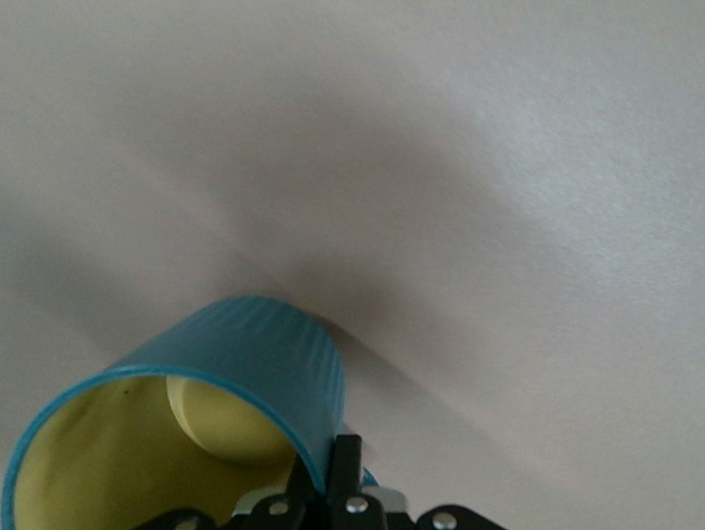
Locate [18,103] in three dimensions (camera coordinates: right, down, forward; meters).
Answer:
(-0.136, -0.066, 0.218)

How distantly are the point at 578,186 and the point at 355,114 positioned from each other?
85 mm

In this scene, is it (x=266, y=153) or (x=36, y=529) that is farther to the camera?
(x=266, y=153)

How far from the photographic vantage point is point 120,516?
6.37 inches

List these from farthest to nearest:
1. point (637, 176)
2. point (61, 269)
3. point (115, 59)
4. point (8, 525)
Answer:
point (61, 269) > point (115, 59) > point (637, 176) > point (8, 525)

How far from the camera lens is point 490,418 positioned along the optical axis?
0.701 ft

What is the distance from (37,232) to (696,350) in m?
0.270

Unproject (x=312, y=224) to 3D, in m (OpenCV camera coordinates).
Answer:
(-0.016, -0.016, 0.209)

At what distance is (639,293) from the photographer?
0.637ft

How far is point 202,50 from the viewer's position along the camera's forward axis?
20.2 cm

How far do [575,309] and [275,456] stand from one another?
13.0 centimetres

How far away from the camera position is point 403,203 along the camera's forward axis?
202mm

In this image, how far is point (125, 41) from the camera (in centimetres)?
20.6

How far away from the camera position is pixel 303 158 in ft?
0.670

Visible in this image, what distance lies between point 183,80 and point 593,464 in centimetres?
22.3

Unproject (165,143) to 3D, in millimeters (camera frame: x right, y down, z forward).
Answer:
(-74, -48, 212)

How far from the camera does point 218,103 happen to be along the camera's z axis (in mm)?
205

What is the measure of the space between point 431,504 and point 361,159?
5.85 inches

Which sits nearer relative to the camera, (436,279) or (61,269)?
(436,279)

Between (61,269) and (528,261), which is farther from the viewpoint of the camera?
(61,269)

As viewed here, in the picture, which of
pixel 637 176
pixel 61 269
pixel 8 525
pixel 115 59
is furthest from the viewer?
pixel 61 269

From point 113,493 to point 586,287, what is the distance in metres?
0.177

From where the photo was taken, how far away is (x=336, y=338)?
217 millimetres
